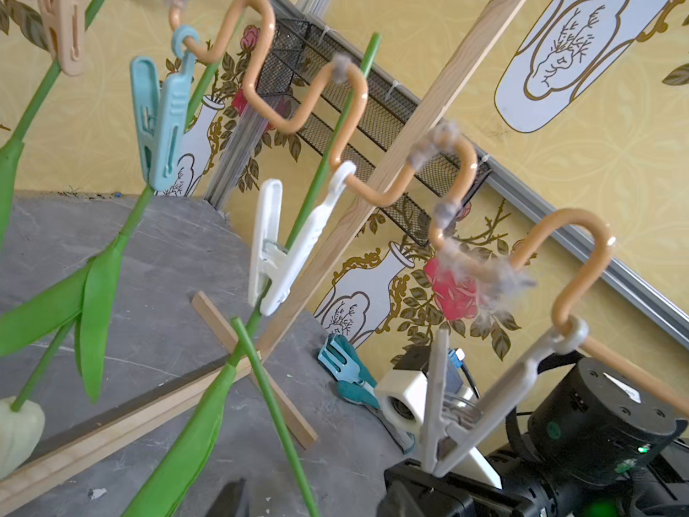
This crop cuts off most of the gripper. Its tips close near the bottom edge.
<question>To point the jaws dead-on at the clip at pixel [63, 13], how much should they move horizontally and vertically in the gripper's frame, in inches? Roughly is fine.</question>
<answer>Move the gripper 5 inches to the left and 5 inches up.</answer>
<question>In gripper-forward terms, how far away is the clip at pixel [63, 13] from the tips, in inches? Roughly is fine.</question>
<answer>6 inches along the approach axis.</answer>
